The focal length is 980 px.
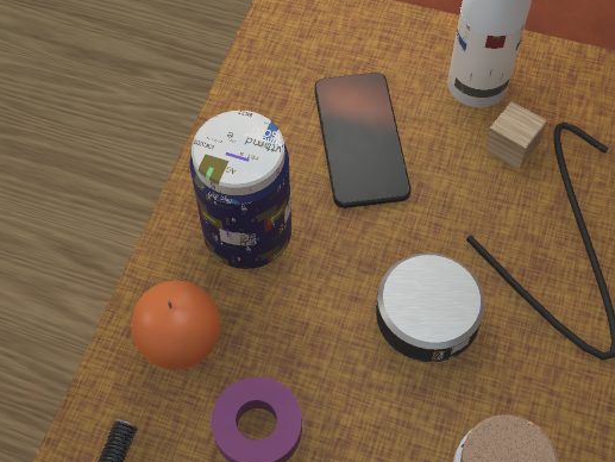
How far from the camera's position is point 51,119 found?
1774 mm

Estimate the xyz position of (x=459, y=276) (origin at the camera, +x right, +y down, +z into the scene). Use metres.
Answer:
(0.122, 0.037, 0.796)

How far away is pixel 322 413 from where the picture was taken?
2.547 ft

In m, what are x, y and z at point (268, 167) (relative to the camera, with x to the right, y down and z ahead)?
(-0.029, -0.048, 0.732)

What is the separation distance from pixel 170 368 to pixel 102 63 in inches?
46.73

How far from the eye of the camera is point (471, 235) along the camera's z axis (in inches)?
33.48

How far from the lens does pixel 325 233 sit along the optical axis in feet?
2.81

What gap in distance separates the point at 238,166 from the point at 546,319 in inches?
11.27

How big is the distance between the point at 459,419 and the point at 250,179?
9.85 inches

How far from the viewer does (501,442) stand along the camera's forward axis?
0.64 m

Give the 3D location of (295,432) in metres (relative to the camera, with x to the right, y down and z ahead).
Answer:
(-0.009, 0.154, 0.749)

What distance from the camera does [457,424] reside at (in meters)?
0.77

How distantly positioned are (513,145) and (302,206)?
192mm

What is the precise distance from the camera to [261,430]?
0.77 metres

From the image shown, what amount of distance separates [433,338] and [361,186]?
167mm

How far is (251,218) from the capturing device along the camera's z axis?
762 millimetres

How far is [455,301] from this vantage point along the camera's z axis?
0.79 m
